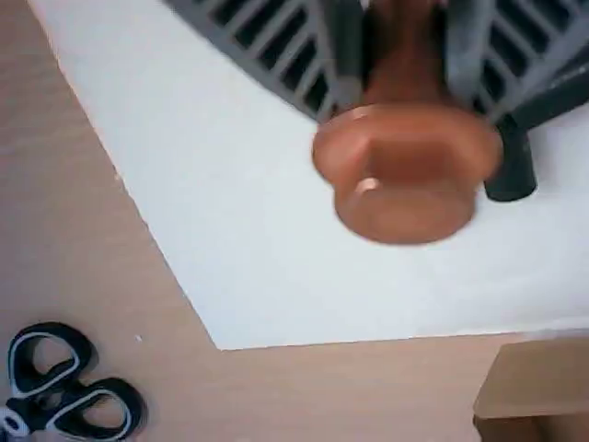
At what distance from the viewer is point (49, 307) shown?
238 mm

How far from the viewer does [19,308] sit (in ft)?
0.789

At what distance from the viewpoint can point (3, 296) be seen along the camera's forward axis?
241 millimetres

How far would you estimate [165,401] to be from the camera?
0.799 ft

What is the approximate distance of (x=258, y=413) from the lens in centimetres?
23.9

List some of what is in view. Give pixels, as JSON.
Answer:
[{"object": "copper bolt", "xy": [405, 170]}]

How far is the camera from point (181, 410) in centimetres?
24.3

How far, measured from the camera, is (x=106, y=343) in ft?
0.788
